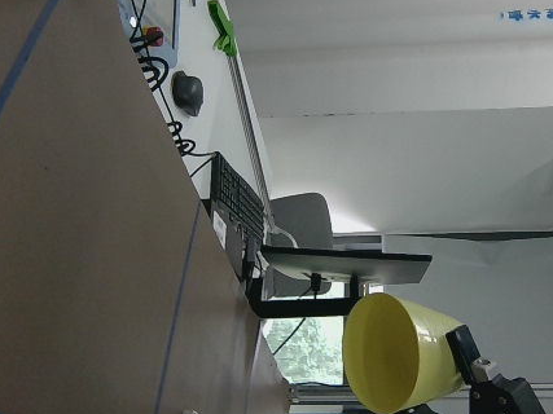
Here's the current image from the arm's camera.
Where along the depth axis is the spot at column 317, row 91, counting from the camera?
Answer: Roughly 2546 millimeters.
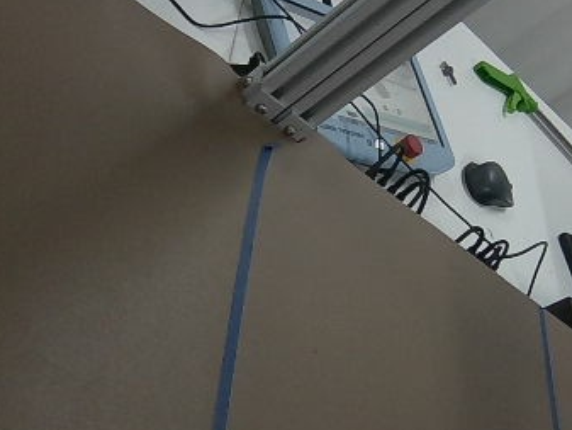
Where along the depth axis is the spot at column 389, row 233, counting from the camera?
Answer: Roughly 718 millimeters.
